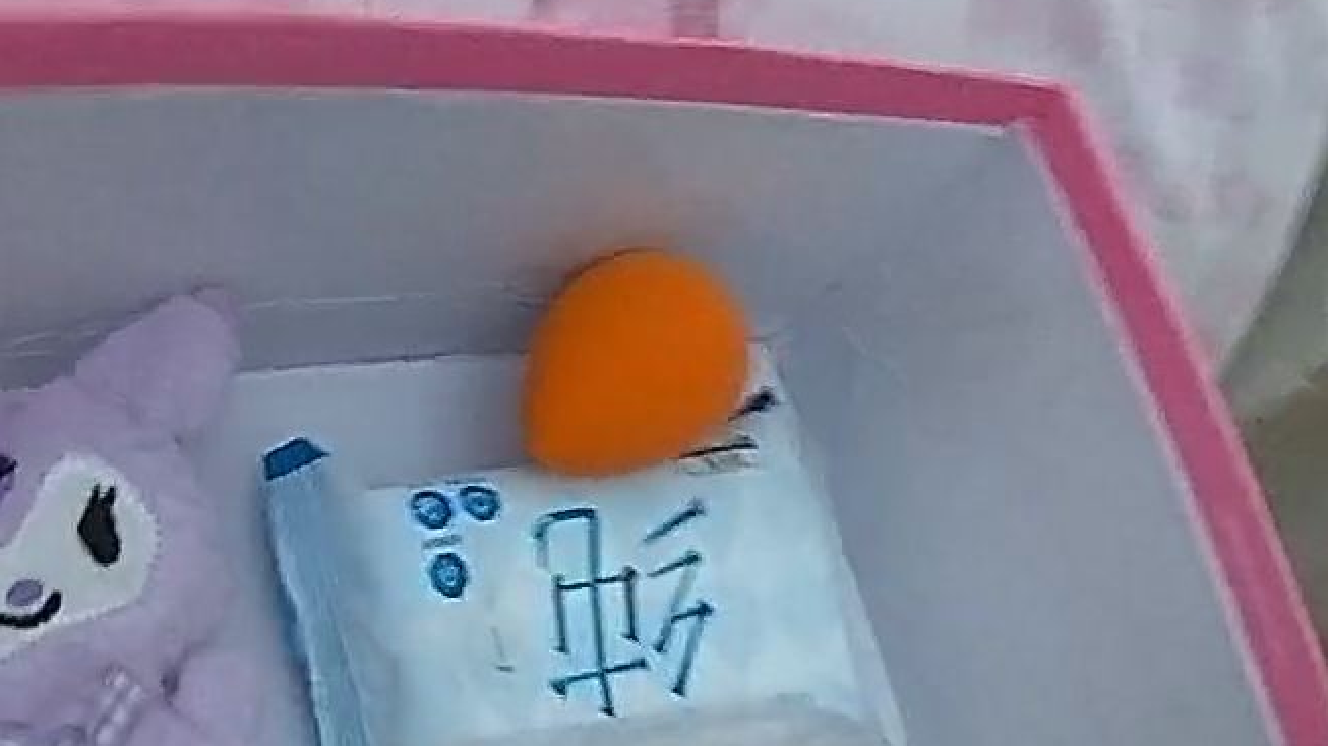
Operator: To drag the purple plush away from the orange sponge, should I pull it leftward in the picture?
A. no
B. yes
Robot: B
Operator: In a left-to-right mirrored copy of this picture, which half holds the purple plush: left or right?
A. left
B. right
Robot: B
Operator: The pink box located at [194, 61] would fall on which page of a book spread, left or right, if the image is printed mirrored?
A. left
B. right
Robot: B
